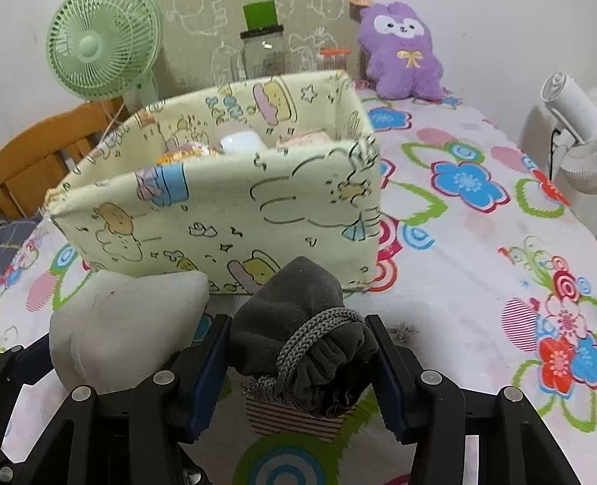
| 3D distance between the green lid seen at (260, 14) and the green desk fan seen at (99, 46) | 248mm. |
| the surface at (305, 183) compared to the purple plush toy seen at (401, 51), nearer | The surface at (305, 183). |
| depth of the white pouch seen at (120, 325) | 107mm. |
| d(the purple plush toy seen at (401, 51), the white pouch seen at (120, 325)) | 499mm. |
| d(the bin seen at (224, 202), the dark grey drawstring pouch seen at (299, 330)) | 68mm. |
